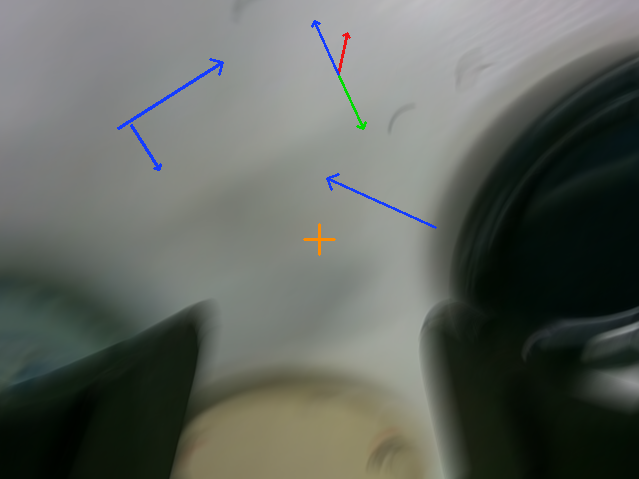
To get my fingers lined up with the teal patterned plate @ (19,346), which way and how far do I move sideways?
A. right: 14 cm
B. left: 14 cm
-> B.
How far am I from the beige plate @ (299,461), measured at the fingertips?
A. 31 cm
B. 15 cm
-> B.
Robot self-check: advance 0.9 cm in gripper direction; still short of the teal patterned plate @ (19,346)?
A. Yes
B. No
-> A.
